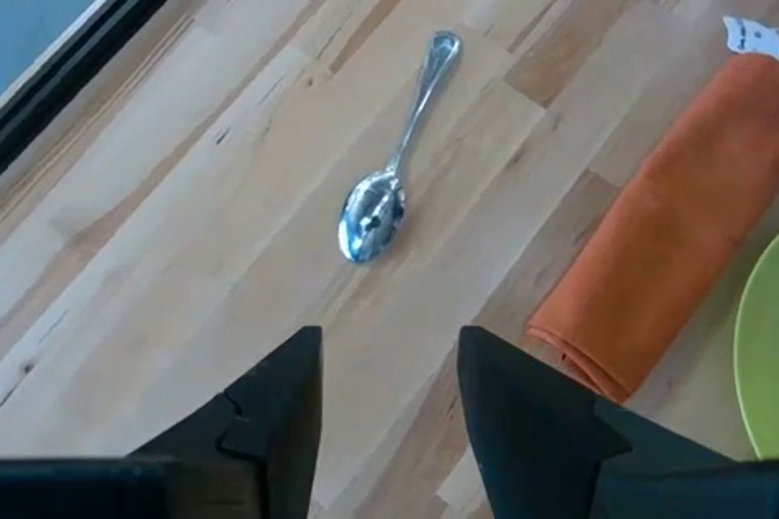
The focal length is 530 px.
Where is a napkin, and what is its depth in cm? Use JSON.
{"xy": [676, 208], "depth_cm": 33.2}
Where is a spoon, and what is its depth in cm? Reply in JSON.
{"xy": [395, 184], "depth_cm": 35.6}
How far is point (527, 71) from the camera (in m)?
0.38
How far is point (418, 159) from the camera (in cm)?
36.6
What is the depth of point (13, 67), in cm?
137.7
